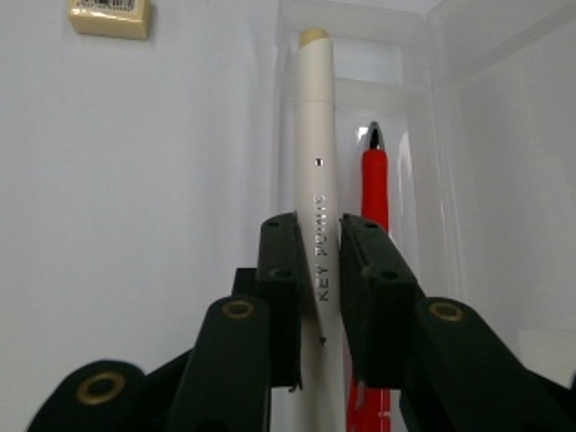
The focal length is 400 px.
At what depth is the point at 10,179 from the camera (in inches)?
6.24

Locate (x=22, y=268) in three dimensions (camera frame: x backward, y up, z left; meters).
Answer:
(-0.150, -0.021, 0.103)

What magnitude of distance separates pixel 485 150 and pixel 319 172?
12.5 cm

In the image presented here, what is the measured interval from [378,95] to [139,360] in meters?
0.16

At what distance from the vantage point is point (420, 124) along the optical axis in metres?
0.20

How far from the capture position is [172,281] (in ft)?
0.52

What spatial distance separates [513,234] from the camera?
0.18 metres

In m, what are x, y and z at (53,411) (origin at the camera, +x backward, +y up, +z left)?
(-0.049, -0.025, 0.030)

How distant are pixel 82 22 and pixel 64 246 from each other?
10.2cm

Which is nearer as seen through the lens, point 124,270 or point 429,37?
point 124,270

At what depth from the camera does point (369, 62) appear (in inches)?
8.06

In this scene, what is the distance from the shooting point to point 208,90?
18.5cm

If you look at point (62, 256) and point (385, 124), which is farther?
point (385, 124)

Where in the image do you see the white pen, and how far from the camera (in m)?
[314, 181], 0.093 m

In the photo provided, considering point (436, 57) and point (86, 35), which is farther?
point (436, 57)

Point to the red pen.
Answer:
(374, 190)

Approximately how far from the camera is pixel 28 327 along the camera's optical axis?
0.14 m

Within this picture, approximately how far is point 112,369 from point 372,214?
0.13 meters

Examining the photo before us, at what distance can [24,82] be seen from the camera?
171 millimetres
